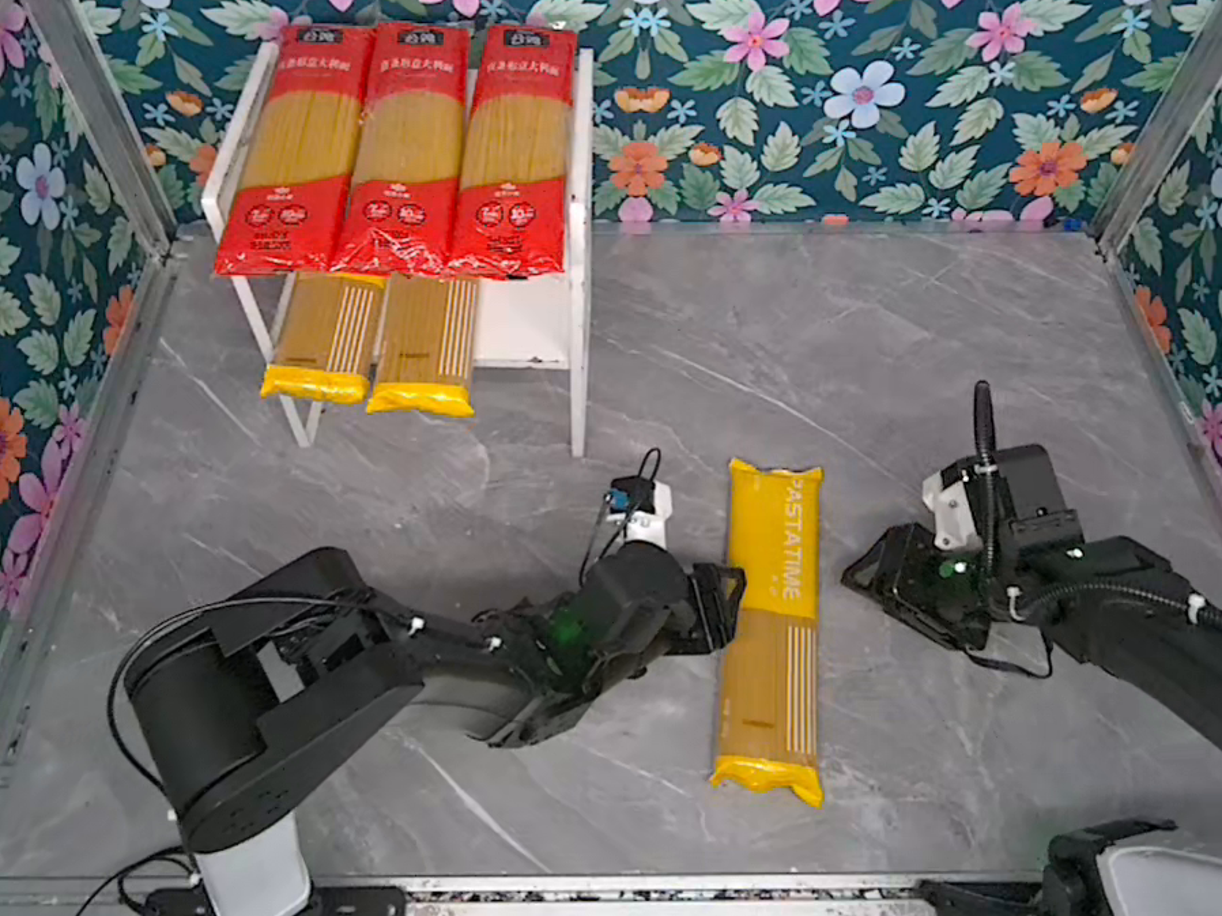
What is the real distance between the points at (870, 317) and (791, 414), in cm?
17.3
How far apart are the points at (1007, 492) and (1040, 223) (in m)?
0.664
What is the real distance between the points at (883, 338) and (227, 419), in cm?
72.9
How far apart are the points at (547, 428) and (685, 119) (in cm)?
38.9
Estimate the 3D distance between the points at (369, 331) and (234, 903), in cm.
46.3
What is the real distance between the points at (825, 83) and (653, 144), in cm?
20.6
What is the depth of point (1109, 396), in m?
1.084
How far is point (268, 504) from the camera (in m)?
1.004
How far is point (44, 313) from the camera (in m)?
1.048
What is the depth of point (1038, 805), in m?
0.820
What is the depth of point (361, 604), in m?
0.530
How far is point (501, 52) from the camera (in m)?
0.869
